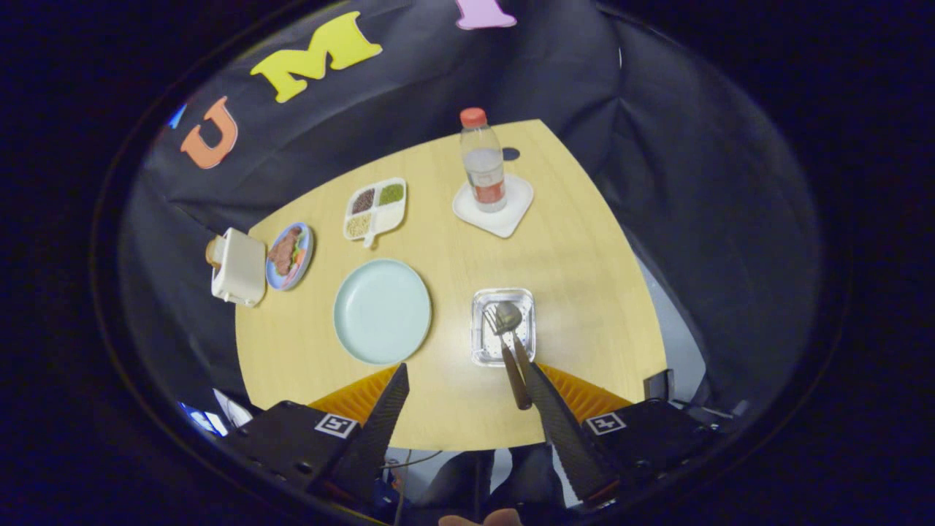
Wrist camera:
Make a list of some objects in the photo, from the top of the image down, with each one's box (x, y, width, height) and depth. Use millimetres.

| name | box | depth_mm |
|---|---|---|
| plastic bottle | [460, 107, 47, 106] | 272 |
| white divided dish | [452, 173, 81, 65] | 407 |
| white divided dish | [343, 178, 65, 70] | 463 |
| blue oval plate | [265, 222, 49, 69] | 469 |
| light blue plate | [334, 259, 97, 106] | 384 |

